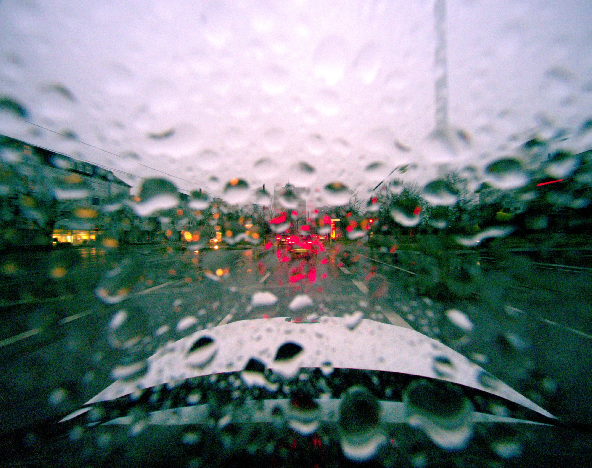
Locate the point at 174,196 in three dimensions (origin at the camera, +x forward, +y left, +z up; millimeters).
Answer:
(73115, 41532, 11658)

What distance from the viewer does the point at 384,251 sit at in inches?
773

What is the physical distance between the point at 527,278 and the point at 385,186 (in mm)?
40209

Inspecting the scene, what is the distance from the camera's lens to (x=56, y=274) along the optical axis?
918 cm

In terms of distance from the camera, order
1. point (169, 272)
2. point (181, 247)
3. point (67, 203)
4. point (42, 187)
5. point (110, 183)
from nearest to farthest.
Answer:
point (181, 247) → point (169, 272) → point (42, 187) → point (67, 203) → point (110, 183)

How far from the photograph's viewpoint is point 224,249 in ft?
71.0

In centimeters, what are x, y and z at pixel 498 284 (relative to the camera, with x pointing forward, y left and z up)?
(629, -562, -145)

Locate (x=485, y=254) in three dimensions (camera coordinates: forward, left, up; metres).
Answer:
(17.00, -14.22, -1.67)

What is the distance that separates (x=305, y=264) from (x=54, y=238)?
155 ft

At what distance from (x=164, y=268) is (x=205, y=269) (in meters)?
16.7

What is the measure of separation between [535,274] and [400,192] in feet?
104

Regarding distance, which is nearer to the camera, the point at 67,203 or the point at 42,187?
the point at 42,187

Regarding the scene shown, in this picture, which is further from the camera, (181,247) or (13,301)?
(181,247)

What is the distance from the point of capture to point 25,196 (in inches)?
1356

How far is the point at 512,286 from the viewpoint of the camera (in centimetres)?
602

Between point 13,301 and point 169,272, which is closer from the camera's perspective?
point 13,301

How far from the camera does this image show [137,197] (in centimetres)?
5200

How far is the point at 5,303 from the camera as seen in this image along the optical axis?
5187 millimetres

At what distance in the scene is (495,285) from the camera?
20.5 feet

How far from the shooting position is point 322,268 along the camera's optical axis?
1294 cm

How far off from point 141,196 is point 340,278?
171 feet

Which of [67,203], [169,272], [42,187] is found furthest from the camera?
[67,203]

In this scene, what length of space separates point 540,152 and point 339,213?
20310 millimetres
